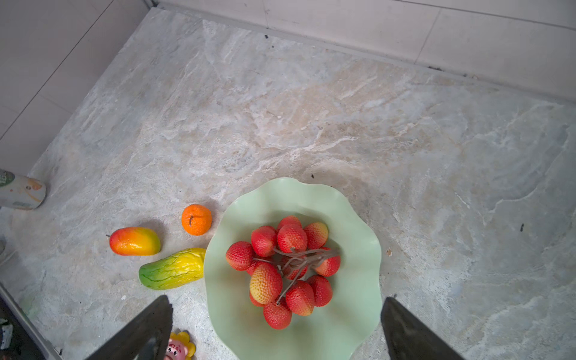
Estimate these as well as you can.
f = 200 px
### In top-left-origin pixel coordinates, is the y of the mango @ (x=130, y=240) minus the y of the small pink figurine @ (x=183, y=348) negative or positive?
negative

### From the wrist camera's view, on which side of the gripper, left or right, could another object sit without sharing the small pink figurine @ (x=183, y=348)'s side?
right

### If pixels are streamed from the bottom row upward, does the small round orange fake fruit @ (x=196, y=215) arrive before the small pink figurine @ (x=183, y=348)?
no

